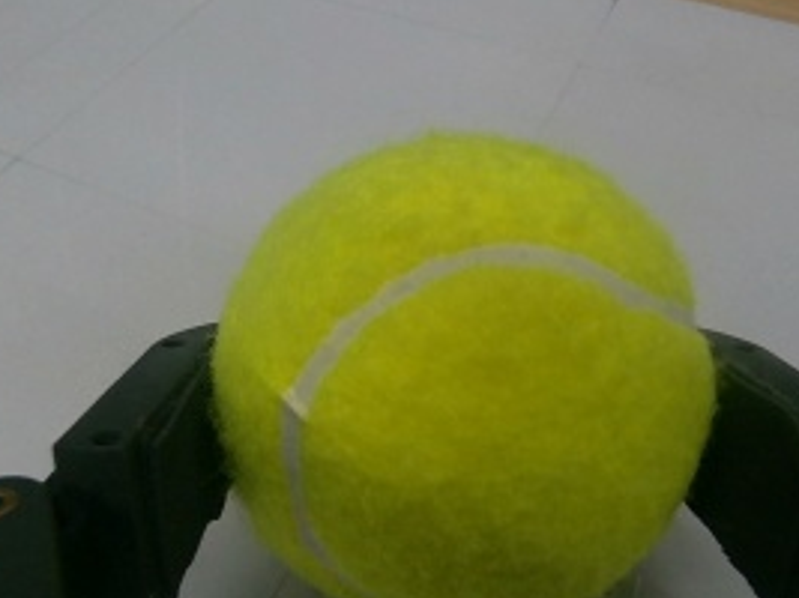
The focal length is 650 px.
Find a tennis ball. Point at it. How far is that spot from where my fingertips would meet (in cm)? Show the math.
Where the fingertips would meet: pixel (447, 402), depth: about 11.2 cm
Tennis ball: pixel (465, 378), depth: about 6.2 cm
Forward = object depth - fingertip depth = 6.2 - 11.2 = -5.0 cm
Right of the fingertips: about -0.2 cm
Down from the fingertips: about -0.6 cm
Total distance = sqrt(forward^2 + right^2 + down^2) = sqrt((-5.0)^2 + (-0.2)^2 + (-0.6)^2) = 5.0 cm
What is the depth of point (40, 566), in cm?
5.7
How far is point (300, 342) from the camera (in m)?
0.07
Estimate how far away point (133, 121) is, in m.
0.18
